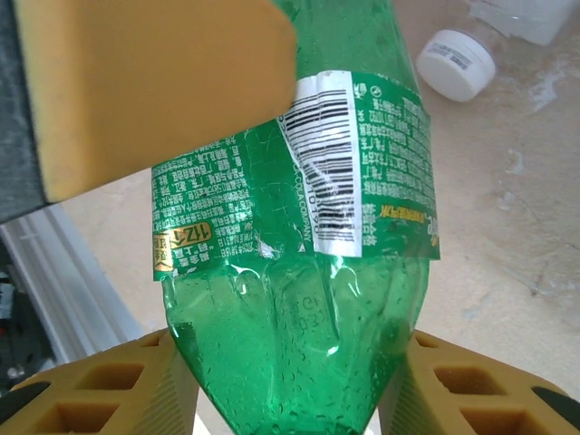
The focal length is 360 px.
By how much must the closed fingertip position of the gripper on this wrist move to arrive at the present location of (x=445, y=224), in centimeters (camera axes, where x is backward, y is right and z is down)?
(-11.4, 9.1, -2.9)

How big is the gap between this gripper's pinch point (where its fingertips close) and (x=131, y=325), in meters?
0.251

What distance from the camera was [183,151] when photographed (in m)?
0.046

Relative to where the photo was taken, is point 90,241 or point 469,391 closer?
point 469,391

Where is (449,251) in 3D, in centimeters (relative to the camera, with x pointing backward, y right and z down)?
(-20.4, 9.2, 2.1)

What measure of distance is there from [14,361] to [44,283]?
76 mm

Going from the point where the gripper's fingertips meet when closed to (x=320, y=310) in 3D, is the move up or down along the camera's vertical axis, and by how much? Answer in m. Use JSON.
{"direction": "up", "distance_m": 0.017}

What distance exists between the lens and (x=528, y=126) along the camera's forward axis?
0.651 feet

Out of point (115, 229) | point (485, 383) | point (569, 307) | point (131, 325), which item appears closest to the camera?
point (485, 383)

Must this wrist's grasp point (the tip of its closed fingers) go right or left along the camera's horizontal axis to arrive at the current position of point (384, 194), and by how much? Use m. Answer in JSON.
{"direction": "right", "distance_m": 0.018}

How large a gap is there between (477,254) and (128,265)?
0.274 m

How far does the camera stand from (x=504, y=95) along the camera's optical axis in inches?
8.16

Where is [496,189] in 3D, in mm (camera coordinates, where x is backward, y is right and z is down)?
(-199, 117, -14)

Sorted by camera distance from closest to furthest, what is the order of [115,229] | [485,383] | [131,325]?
[485,383] → [131,325] → [115,229]

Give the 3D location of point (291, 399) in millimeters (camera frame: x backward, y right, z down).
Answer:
(-63, 1, 32)

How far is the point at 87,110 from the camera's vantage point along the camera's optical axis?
0.037m

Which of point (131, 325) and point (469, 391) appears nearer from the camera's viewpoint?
point (469, 391)

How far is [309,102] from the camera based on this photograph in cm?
6.7

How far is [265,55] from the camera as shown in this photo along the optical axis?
5.4 cm

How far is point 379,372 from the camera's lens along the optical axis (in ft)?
0.215

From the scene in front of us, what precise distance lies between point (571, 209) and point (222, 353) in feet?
0.651

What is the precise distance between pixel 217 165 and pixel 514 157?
0.192 metres

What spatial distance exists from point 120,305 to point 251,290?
0.287 metres

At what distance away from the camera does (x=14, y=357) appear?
344 mm

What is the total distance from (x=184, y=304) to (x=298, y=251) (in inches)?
0.97

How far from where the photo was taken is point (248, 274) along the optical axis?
6.7 centimetres

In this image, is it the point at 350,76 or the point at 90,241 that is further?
the point at 90,241
